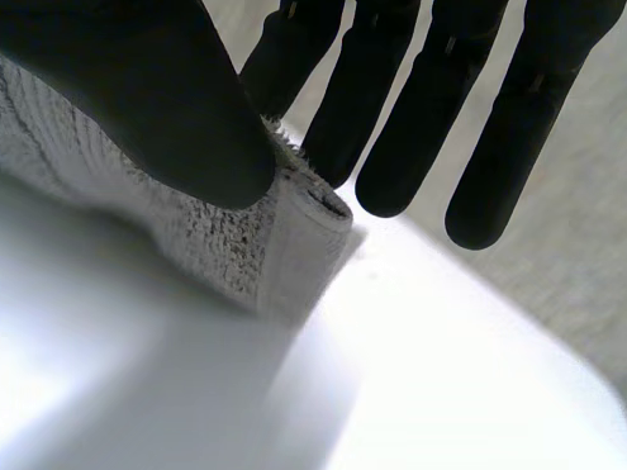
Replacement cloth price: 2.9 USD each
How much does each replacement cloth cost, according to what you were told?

Each replacement cloth costs 2.9 USD.

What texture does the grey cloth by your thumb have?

Fuzzy, like terry towelling

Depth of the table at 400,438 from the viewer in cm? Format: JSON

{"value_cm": 37.7}

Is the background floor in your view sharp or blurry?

Blurry

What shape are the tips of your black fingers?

Rounded

